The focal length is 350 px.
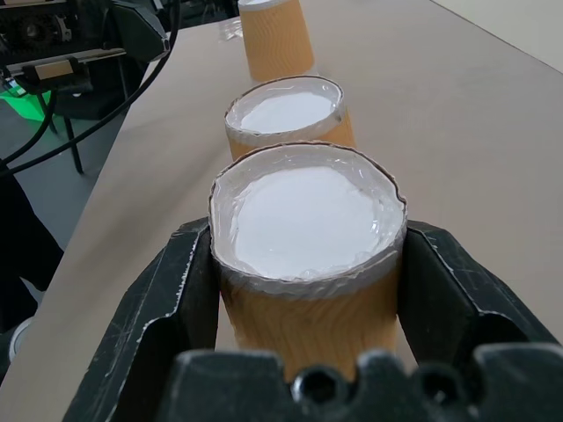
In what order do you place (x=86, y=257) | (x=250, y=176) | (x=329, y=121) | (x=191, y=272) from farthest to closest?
(x=86, y=257)
(x=329, y=121)
(x=250, y=176)
(x=191, y=272)

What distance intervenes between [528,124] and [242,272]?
0.25 meters

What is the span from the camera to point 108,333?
0.06 m

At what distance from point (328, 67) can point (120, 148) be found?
0.23 m

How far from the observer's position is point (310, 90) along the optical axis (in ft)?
0.52

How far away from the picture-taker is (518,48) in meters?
0.32

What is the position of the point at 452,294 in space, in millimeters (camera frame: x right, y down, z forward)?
(33, 16, 65)

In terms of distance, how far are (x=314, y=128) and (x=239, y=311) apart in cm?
7.9

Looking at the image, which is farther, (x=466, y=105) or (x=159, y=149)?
(x=159, y=149)

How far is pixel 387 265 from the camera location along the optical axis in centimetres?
7.7

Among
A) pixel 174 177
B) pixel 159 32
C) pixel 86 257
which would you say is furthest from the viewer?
pixel 174 177

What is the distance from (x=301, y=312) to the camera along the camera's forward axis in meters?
0.07

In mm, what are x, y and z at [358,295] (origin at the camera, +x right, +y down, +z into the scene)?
(17, 19, 75)

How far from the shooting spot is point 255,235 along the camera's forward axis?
0.09 meters

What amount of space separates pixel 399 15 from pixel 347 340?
1.598ft

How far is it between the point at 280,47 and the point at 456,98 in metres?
0.15

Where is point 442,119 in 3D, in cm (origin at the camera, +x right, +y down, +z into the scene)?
(12.5, -6.8, 26.2)

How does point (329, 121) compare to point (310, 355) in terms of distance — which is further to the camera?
point (329, 121)

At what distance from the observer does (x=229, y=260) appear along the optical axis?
0.08 metres

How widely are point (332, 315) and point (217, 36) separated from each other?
553 millimetres

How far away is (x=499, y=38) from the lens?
0.35 meters

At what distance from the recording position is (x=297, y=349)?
8.0cm
